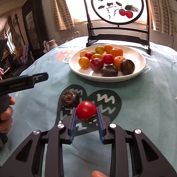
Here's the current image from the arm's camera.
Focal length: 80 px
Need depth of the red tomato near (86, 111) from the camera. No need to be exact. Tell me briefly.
Estimated at 10 centimetres.

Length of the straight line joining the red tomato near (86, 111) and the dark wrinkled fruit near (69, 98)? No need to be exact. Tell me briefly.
Around 7 centimetres, point to point.

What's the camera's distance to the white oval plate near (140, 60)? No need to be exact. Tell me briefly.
23 centimetres, roughly.

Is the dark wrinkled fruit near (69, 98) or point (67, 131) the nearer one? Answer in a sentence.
Point (67, 131) is nearer.

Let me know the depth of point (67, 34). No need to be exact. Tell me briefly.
About 112 centimetres.

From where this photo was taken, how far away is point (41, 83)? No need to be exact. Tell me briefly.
Roughly 26 centimetres.

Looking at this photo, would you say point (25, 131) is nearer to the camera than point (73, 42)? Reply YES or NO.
YES

